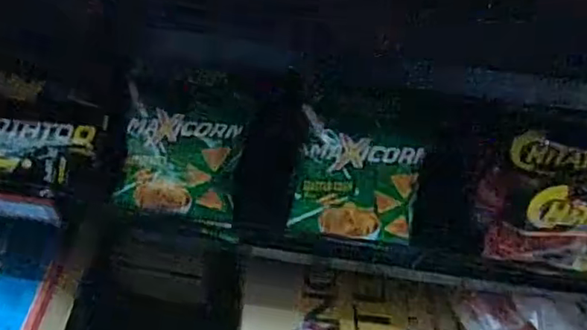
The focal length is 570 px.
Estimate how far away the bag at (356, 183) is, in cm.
55.1
